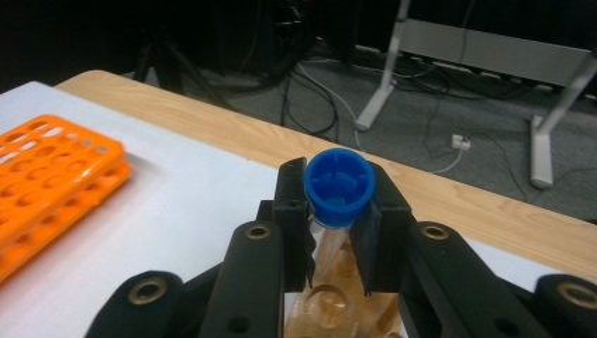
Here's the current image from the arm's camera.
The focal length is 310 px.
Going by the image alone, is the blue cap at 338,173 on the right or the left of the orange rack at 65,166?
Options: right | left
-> right
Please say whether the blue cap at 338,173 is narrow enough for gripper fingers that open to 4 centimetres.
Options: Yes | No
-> Yes
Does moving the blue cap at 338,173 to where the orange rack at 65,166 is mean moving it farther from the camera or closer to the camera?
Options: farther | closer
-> farther
